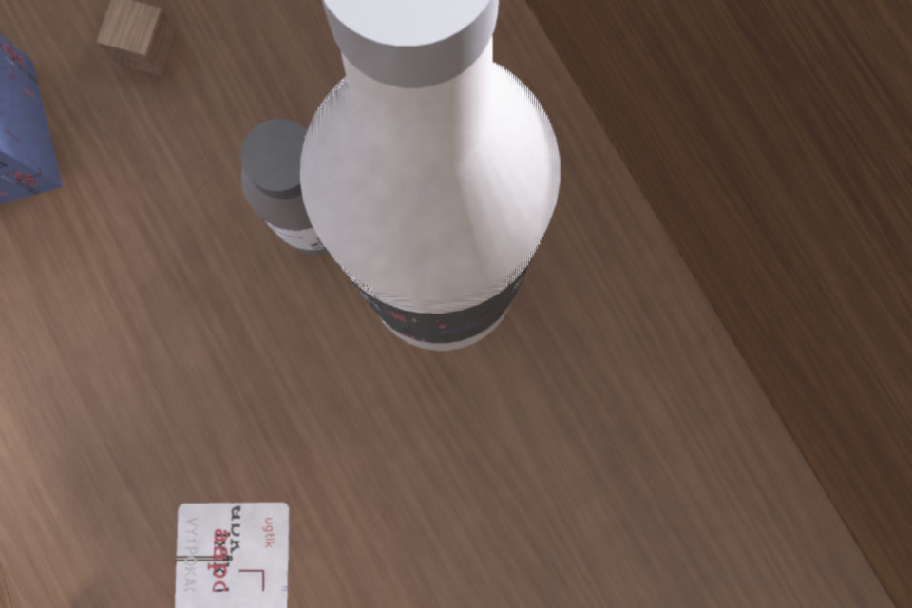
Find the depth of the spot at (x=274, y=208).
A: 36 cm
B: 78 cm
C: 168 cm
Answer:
A
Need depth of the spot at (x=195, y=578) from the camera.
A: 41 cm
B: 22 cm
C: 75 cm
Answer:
A
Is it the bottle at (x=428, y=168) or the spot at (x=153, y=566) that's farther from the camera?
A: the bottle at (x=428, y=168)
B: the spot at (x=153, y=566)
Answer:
B
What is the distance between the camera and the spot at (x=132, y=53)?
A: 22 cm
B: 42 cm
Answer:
B
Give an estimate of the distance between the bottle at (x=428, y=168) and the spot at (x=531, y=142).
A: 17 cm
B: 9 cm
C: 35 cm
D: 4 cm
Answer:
D
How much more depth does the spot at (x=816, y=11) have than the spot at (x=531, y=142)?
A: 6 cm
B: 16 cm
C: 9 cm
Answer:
C
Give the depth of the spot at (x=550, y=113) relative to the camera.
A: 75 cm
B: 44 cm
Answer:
B
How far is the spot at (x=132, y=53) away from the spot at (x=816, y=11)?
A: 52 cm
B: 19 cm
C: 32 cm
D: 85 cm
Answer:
C
